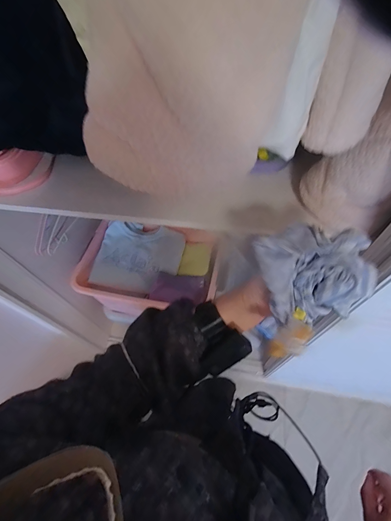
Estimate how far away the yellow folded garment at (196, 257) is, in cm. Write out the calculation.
Opposite edges: (180, 260), (210, 260)
Physical size ≈ 11.5 cm
Size in the image = 210 − 180 = 30 px
Focal length ≈ 260 px
Distance = focal length × physical size ÷ size in the image = 260 × 11.5 ÷ 30 = 99.7 cm
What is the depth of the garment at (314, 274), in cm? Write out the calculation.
Opposite edges: (259, 272), (377, 272)
Physical size ≈ 14.1 cm
Size in the image = 377 − 259 = 118 px
Distance = focal length × physical size ÷ size in the image = 260 × 14.1 ÷ 118 = 31.1 cm
